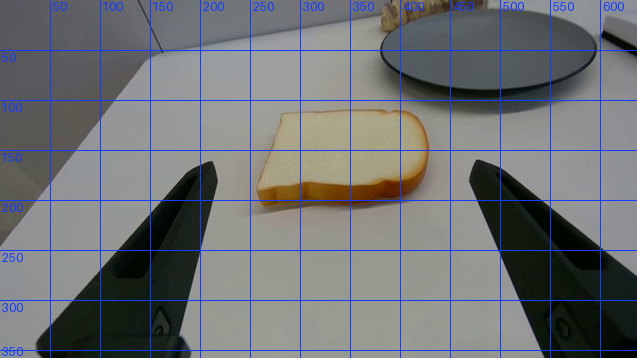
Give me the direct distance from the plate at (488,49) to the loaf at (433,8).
12.8 centimeters

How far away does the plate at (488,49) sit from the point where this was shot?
40.6 centimeters

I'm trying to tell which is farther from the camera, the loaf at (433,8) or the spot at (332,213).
the loaf at (433,8)

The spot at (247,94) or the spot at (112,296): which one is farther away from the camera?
the spot at (247,94)

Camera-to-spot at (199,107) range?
42.9 centimeters

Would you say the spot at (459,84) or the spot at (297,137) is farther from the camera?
the spot at (459,84)

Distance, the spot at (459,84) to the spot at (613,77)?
15.3 centimeters

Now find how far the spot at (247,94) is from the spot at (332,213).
23.9 centimeters

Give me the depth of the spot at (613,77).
34.0 centimeters

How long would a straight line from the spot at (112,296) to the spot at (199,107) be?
39.5 centimeters

